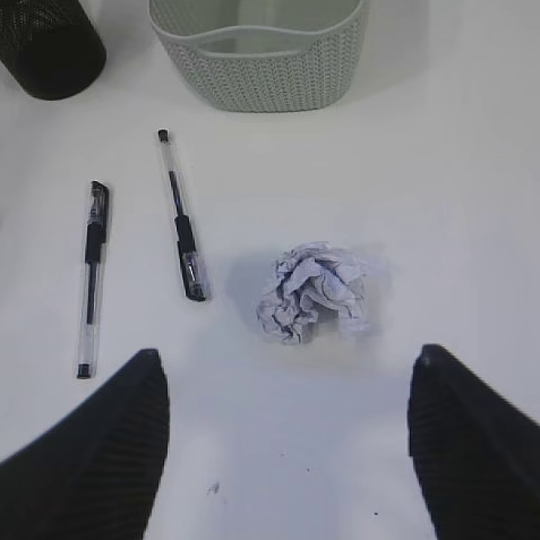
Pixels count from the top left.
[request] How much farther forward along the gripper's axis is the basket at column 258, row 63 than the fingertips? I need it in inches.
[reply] about 11 in
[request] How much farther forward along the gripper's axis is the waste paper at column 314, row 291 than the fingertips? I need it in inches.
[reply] about 8 in
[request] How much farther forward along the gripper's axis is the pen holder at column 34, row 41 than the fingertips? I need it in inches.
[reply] about 14 in
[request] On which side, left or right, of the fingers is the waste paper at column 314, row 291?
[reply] right
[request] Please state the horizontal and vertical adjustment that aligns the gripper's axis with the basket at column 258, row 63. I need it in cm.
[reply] 1 cm to the left, 3 cm up
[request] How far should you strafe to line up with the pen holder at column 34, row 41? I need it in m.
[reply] 0.18 m to the left
